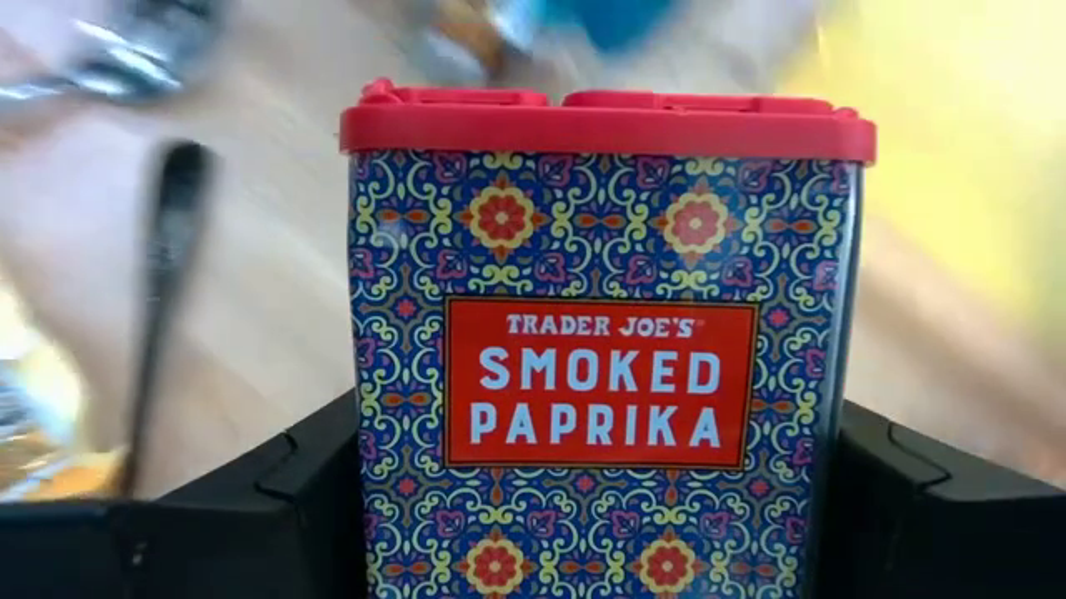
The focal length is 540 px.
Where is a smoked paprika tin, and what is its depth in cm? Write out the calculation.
Pixel: (605, 238)
Edge pixels: (355, 338), (845, 344)
Apparent span = √((845 − 355)² + (344 − 338)²) = 490 px
Real span ≈ 5.8 cm
Depth = focal length × real span ÷ apparent span = 540 × 5.8 ÷ 490 = 6.4 cm
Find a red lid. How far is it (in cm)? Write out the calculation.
Pixel: (405, 117)
Edge pixels: (344, 115), (873, 127)
Apparent span = √((873 − 344)² + (127 − 115)²) = 529 px
Real span ≈ 5.9 cm
Depth = focal length × real span ÷ apparent span = 540 × 5.9 ÷ 529 = 6.0 cm
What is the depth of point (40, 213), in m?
0.188
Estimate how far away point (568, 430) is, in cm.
6.4
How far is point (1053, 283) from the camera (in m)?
0.216
